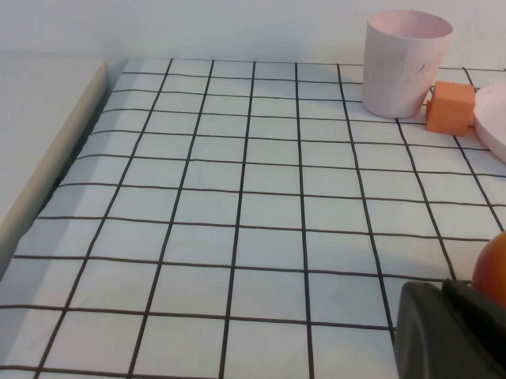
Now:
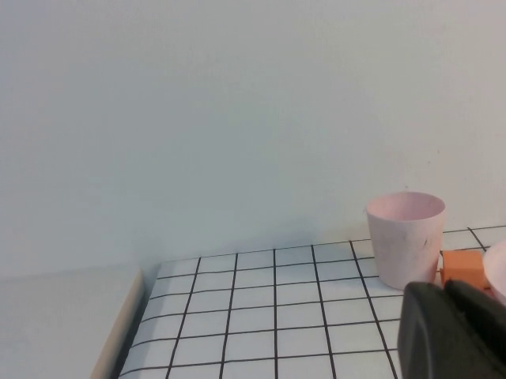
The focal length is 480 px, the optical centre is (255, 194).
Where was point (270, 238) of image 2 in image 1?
[252, 48]
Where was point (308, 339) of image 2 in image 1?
[280, 149]
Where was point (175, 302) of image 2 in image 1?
[141, 98]
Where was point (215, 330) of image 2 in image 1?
[183, 130]
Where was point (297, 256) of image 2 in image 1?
[279, 72]
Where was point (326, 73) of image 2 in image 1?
out of view
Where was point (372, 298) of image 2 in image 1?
[352, 121]
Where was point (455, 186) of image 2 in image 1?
[463, 18]
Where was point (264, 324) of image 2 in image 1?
[235, 132]
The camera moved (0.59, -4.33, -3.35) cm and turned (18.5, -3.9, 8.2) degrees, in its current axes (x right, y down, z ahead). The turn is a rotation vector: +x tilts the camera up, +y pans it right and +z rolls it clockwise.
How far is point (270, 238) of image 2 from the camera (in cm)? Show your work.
Same point in image 1: (252, 48)
Lens distortion: small
Without the rotation = (252, 48) rotated by (-18.5, 3.9, -8.2) degrees = (275, 206)
Shift in y = 206 - 238 = -32 px
Pixels from centre = 206 - 194 = 12 px
Depth = (focal length · move down - pixels from centre · move ahead) / shift = (480 · (-4.33) - 12 · (-3.35)) / (-32) = (-2078.4 - (-40.2)) / (-32) = -2038.2 / (-32) = 63.7 cm
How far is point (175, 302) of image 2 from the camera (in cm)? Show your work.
Same point in image 1: (141, 98)
Lens distortion: small
Without the rotation = (141, 98) rotated by (-18.5, 3.9, -8.2) degrees = (175, 269)
Shift in y = 269 - 302 = -33 px
Pixels from centre = 269 - 194 = 75 px
Depth = (focal length · move down - pixels from centre · move ahead) / shift = (480 · (-4.33) - 75 · (-3.35)) / (-33) = (-2078.4 - (-251.25)) / (-33) = -1827.15 / (-33) = 55.4 cm
